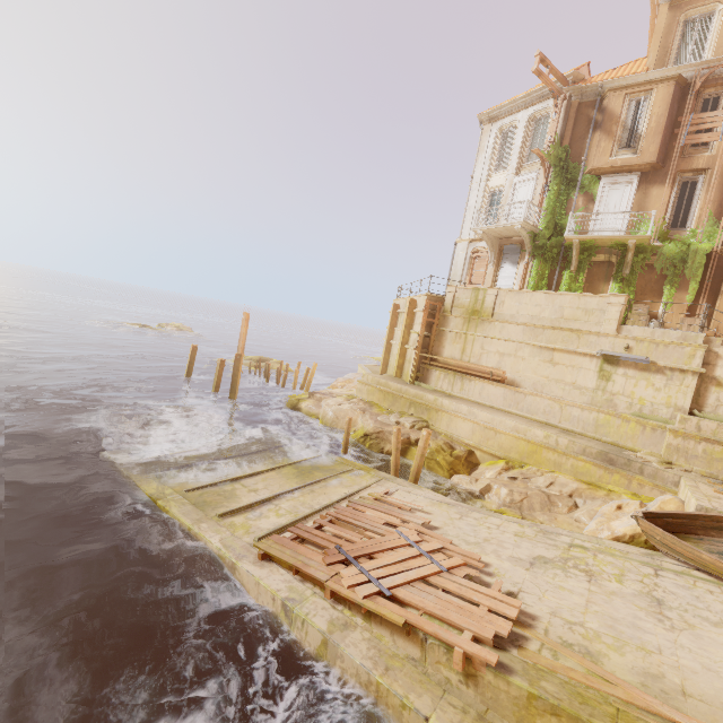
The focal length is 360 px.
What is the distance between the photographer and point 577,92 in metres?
19.7

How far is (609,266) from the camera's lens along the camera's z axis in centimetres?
1894

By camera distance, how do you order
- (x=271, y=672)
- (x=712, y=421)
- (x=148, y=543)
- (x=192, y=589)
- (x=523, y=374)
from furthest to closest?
1. (x=523, y=374)
2. (x=712, y=421)
3. (x=148, y=543)
4. (x=192, y=589)
5. (x=271, y=672)

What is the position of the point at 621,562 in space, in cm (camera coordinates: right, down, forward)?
(596, 459, 827)

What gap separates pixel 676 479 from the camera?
11055 mm

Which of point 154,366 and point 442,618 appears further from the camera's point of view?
point 154,366

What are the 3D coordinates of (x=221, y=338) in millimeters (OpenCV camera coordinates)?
(-23783, -3948, 61625)

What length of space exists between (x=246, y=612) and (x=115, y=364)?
27.7 m

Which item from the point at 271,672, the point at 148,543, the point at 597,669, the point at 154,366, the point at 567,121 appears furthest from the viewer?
the point at 154,366

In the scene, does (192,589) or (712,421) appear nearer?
(192,589)

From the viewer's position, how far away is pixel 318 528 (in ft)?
30.4

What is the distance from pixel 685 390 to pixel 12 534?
2031cm

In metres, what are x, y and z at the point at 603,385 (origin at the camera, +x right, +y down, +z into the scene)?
(9.53, 0.96, 14.22)

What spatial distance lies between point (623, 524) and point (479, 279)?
57.3ft

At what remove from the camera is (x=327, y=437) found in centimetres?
1833

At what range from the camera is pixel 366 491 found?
1202 centimetres

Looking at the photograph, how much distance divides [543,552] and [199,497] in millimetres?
9099

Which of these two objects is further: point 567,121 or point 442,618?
point 567,121

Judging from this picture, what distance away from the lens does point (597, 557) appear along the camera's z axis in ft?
27.7

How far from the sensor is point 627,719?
4609 mm

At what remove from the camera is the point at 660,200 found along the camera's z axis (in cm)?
1783

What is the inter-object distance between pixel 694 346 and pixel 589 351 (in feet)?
10.2

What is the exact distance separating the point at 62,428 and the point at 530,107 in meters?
30.0
